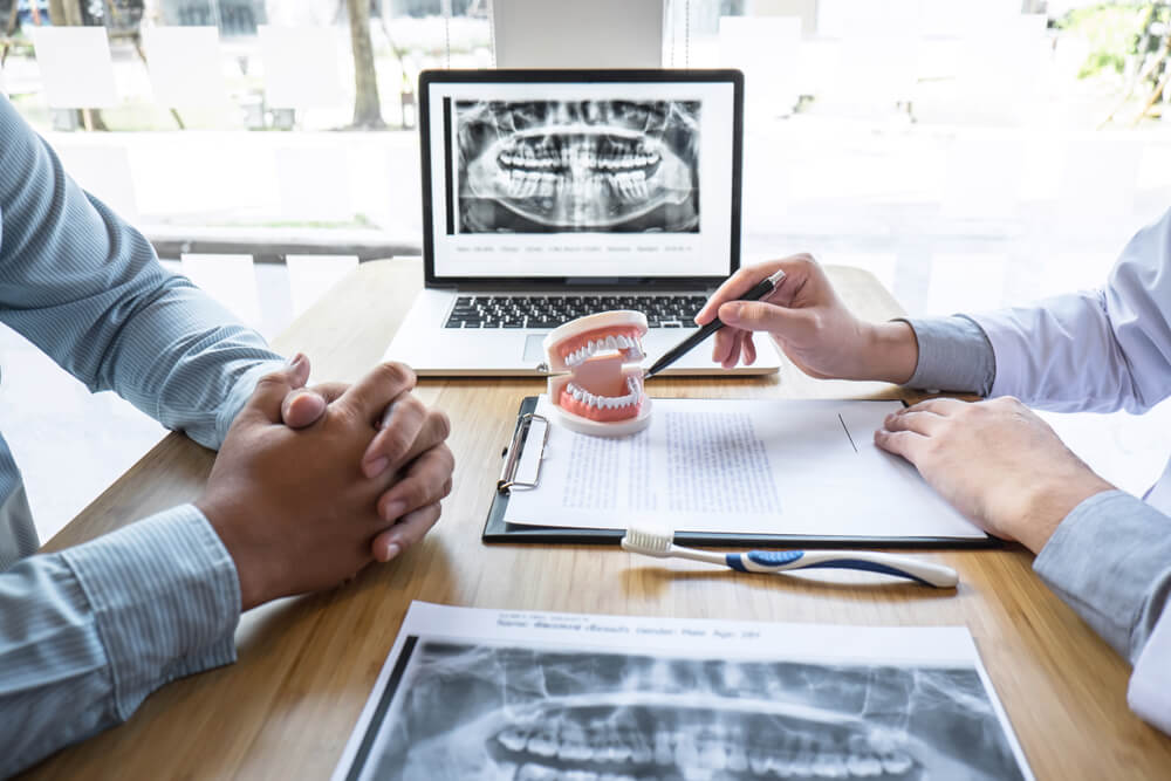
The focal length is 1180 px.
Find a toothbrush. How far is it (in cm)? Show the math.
Pixel: (795, 559)
Edge pixels: (622, 545), (957, 575)
Apparent size = sqrt((957 - 622)^2 + (575 - 545)^2) = 336 px
True size ≈ 18.9 cm
Distance = focal length * true size / apparent size = 1180 * 18.9 / 336 = 66.4 cm
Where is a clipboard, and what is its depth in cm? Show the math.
Pixel: (694, 540)
Edge pixels: (494, 491), (997, 547)
Apparent size = sqrt((997 - 494)^2 + (547 - 491)^2) = 506 px
True size ≈ 30.1 cm
Distance = focal length * true size / apparent size = 1180 * 30.1 / 506 = 70.2 cm
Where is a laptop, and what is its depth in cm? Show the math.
Pixel: (572, 211)
Edge pixels: (385, 355), (740, 137)
Apparent size = sqrt((740 - 385)^2 + (355 - 137)^2) = 417 px
True size ≈ 38.0 cm
Distance = focal length * true size / apparent size = 1180 * 38.0 / 417 = 107.5 cm
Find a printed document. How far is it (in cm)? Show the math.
Pixel: (733, 473)
Edge pixels: (519, 466), (983, 533)
Apparent size = sqrt((983 - 519)^2 + (533 - 466)^2) = 469 px
True size ≈ 30.1 cm
Distance = focal length * true size / apparent size = 1180 * 30.1 / 469 = 75.7 cm
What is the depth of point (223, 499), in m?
0.64
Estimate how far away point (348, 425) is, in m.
0.68
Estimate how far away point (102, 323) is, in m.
0.88
